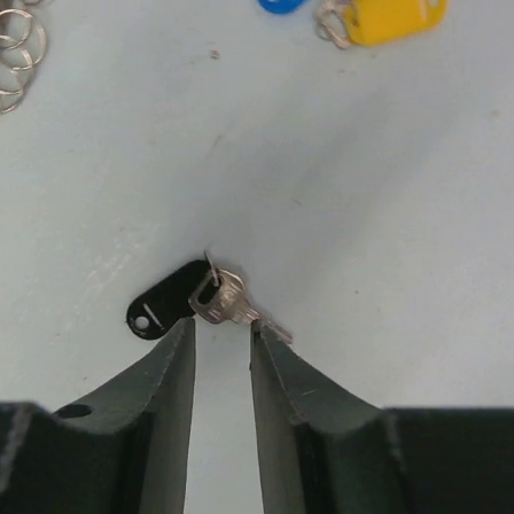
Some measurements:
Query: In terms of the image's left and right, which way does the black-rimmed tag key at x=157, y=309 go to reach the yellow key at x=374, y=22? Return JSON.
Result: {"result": "right"}
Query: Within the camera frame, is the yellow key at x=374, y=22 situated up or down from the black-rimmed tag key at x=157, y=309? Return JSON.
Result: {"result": "up"}
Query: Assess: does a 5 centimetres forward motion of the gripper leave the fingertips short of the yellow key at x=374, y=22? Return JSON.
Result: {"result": true}
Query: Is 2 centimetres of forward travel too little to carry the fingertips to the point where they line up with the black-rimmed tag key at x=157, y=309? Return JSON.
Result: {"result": true}
